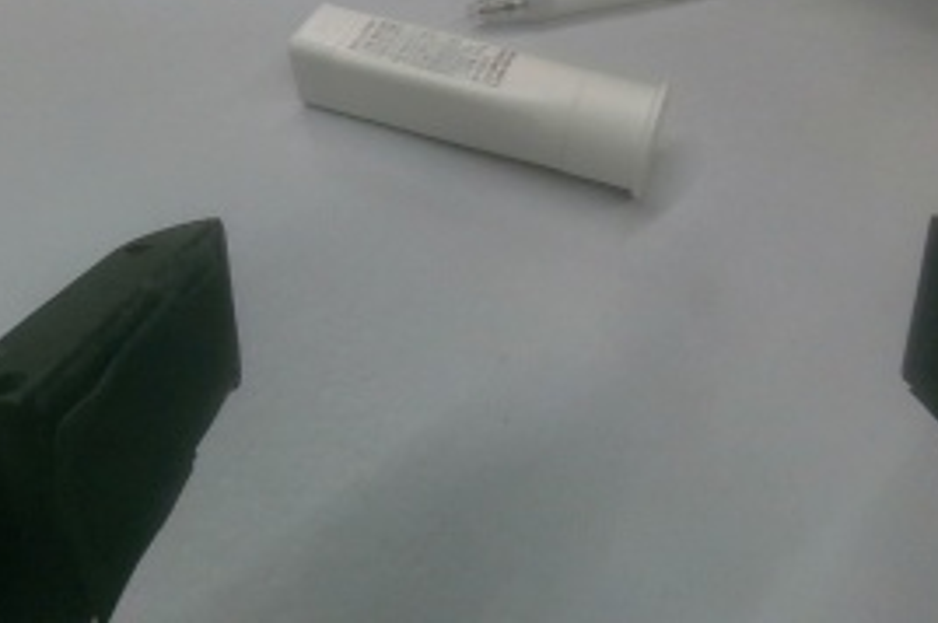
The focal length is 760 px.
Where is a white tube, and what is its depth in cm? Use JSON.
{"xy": [407, 75], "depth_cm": 17.5}
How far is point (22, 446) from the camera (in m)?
0.059
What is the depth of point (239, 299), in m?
0.157
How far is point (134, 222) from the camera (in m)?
0.168
